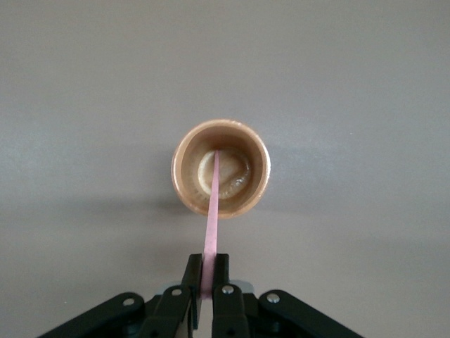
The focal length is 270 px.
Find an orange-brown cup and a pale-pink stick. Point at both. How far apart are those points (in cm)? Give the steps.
Orange-brown cup: at (244, 161), depth: about 31.9 cm
Pale-pink stick: at (209, 251), depth: about 15.8 cm
Offset across the image: about 6.5 cm
Depth offset = 31.9 - 15.8 = 16.1 cm
Total distance = sqrt(offset across the image^2 + depth offset^2) = sqrt(6.5^2 + 16.1^2) = 17.4 cm
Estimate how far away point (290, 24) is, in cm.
34.9
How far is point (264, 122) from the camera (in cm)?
34.5
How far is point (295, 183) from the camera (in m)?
0.343
